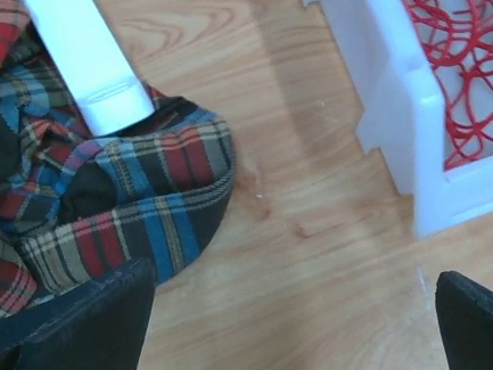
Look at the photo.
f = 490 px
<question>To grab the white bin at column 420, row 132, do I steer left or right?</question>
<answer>Right!</answer>
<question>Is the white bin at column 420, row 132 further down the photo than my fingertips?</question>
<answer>No.</answer>
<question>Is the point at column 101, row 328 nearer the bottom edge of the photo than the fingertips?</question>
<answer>Yes.</answer>
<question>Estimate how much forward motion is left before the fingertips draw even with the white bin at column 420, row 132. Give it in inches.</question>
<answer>2.3 in or so.</answer>
